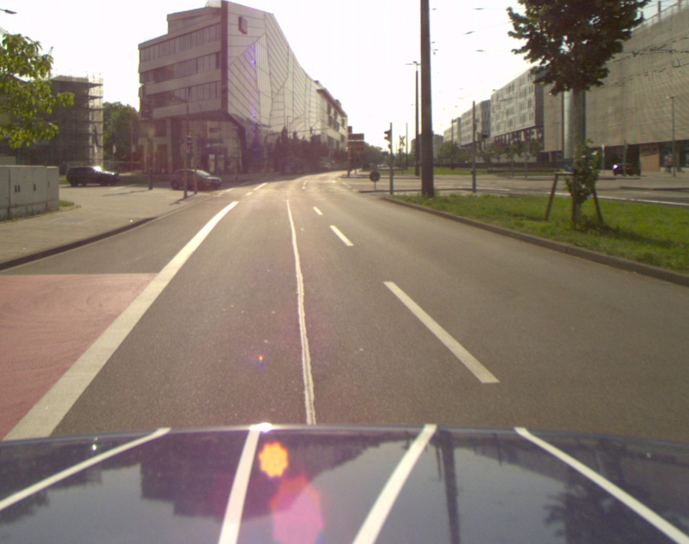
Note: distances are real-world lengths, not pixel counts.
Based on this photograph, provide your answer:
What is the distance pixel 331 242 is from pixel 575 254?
4352mm

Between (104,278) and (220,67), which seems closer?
(104,278)

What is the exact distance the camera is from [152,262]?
345 inches

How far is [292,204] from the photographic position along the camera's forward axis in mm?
21193

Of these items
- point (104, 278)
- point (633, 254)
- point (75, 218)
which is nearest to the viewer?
point (104, 278)

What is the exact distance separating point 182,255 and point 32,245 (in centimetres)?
321

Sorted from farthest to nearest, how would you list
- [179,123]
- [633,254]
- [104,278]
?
[179,123] → [633,254] → [104,278]

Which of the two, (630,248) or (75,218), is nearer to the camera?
(630,248)

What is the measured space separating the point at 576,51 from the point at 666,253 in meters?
3.94

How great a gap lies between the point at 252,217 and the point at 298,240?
5.43 m

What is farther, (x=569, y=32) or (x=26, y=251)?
(x=569, y=32)

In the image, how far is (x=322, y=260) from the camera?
883 centimetres

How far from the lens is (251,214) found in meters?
17.1

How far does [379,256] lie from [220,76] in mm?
58179

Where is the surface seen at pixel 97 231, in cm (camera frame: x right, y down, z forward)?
(-596, -89, 1169)

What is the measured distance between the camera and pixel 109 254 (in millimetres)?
9451

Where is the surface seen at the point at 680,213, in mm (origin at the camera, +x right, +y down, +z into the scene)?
(9144, -1808, 16230)

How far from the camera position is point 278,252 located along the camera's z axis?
985cm

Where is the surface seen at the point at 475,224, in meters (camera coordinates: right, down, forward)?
(2.87, -1.16, 12.53)

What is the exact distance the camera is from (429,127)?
19.6 m

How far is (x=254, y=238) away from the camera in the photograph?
1145 cm

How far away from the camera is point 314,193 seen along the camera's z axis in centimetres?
2897

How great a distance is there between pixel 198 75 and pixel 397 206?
53.6 metres
